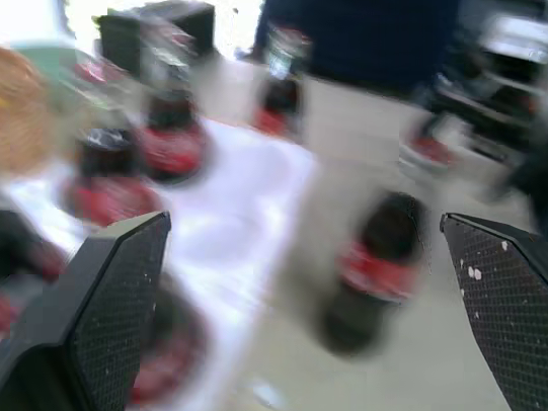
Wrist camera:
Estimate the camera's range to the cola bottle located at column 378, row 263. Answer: Roughly 9.9 in.
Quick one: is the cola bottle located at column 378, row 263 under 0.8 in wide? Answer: no
